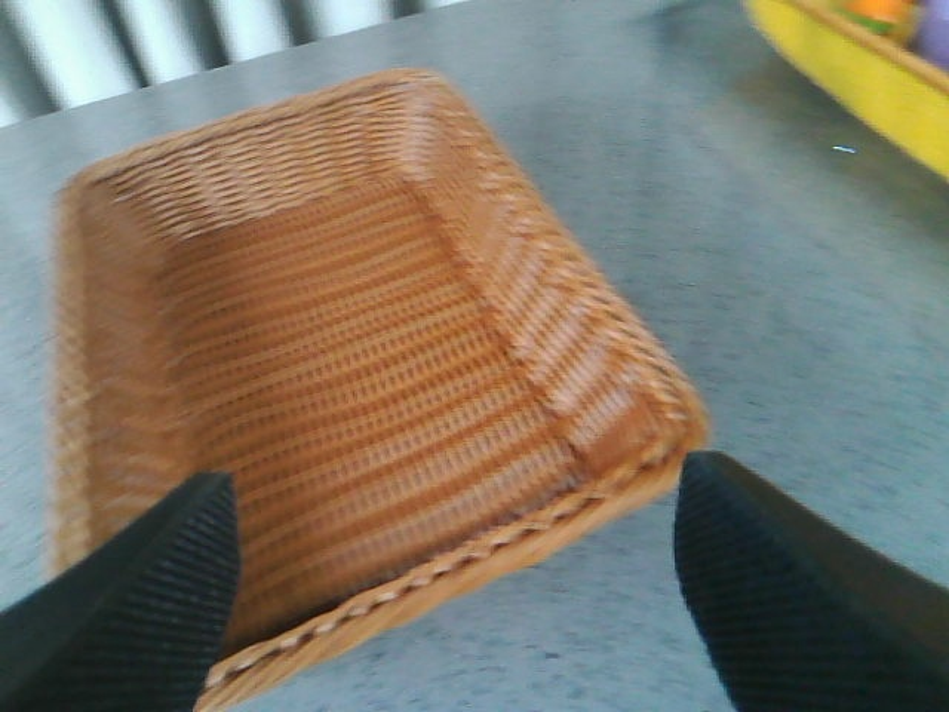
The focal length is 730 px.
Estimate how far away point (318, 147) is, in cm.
46.7
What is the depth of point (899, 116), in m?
0.432
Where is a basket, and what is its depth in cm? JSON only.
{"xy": [328, 303], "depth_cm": 41.1}
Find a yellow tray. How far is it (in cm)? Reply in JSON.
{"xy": [897, 92], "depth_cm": 42.3}
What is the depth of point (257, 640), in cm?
29.1
